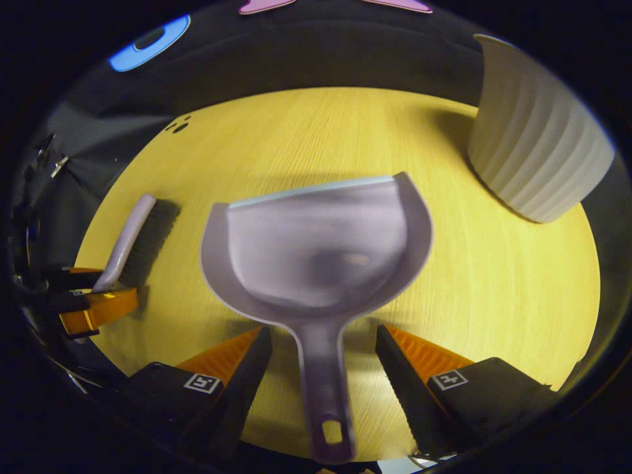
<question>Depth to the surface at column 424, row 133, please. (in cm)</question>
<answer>About 28.1 centimetres.</answer>
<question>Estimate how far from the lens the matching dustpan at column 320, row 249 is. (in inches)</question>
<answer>About 7.5 inches.</answer>
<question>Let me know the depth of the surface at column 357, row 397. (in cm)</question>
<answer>About 12.9 centimetres.</answer>
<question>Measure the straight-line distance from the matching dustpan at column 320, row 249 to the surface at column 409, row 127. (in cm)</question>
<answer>About 29.5 centimetres.</answer>
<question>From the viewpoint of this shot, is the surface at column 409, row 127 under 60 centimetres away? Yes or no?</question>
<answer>Yes.</answer>
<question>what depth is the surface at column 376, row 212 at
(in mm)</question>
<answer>About 191 millimetres.</answer>
